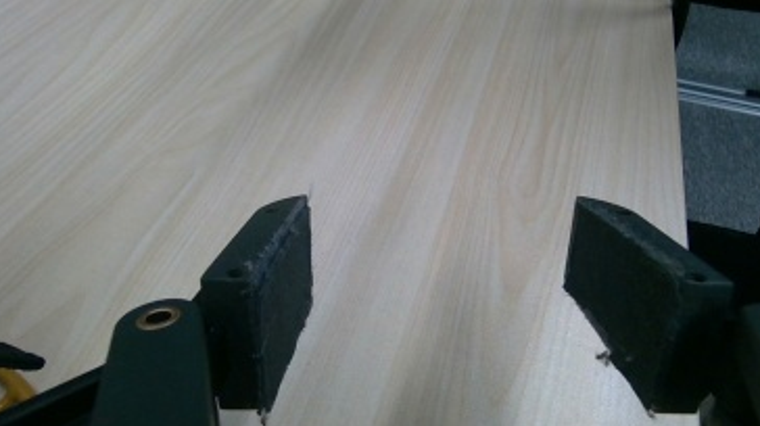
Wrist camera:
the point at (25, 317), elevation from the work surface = 0 mm
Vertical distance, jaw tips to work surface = 76 mm
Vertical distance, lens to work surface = 171 mm
